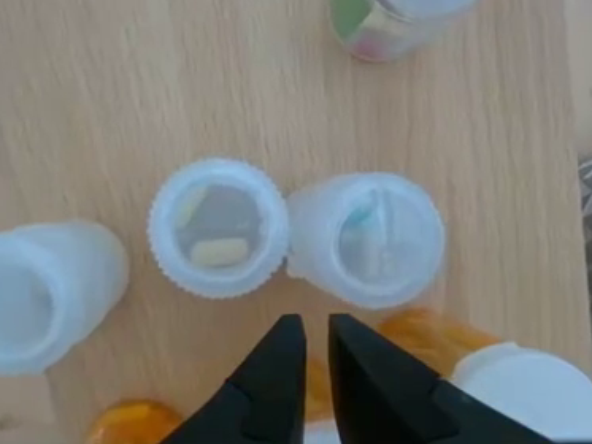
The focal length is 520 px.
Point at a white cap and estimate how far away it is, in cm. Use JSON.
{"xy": [521, 381], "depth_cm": 12.1}
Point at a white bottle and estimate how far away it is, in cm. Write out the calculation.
Location: (30, 286)
Endpoints: (26, 225), (37, 372)
Apparent span = √((37 − 26)² + (372 − 225)²) = 147 px
Actual span ≈ 3.3 cm
Distance from the camera = focal length × actual span / apparent span = 520 × 3.3 / 147 = 11.7 cm
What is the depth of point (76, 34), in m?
0.16
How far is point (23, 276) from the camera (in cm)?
11.2
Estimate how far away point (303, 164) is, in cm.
17.1
